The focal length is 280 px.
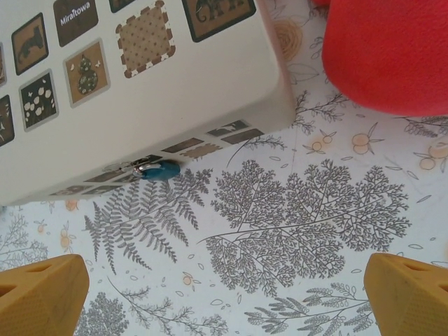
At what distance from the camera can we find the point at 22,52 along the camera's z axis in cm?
21.7

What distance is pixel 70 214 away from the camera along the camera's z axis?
0.303 meters

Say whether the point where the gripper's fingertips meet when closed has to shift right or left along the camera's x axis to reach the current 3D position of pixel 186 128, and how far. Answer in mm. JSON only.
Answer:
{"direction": "left", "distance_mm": 23}

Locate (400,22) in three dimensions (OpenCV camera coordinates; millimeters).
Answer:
(78, -64, 121)

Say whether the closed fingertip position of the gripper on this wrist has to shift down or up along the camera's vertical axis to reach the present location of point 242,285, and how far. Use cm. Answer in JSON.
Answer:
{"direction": "down", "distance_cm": 6.2}

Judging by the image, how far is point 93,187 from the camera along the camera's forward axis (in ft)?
0.794

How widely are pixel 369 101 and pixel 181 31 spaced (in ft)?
0.390

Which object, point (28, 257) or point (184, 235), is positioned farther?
point (28, 257)

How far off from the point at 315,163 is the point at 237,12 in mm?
119

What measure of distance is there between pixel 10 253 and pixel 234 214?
29.9 centimetres

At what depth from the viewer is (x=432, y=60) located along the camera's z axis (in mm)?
120

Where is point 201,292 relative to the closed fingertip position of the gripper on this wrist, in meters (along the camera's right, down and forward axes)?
(-0.021, 0.074, 0.144)

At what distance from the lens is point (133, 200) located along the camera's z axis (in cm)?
27.2

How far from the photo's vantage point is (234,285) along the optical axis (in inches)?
8.94

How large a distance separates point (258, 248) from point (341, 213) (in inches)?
2.75

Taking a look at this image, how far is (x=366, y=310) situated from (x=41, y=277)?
0.200 m

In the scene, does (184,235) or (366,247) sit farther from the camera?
(184,235)

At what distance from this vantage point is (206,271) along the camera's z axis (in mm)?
237

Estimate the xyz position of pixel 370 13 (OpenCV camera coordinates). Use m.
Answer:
(0.070, -0.074, 0.131)

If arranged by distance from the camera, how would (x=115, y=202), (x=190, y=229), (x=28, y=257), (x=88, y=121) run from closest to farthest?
1. (x=88, y=121)
2. (x=190, y=229)
3. (x=115, y=202)
4. (x=28, y=257)

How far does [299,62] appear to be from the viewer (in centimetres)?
21.9

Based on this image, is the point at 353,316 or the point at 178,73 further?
the point at 353,316

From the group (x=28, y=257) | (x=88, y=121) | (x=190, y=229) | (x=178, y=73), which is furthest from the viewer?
(x=28, y=257)

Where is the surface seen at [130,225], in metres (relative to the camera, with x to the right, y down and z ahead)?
(-0.093, 0.057, 0.271)

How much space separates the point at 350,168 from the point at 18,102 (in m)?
0.259

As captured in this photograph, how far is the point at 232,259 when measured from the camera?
0.229 metres

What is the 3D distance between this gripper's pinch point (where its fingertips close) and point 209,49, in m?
0.118
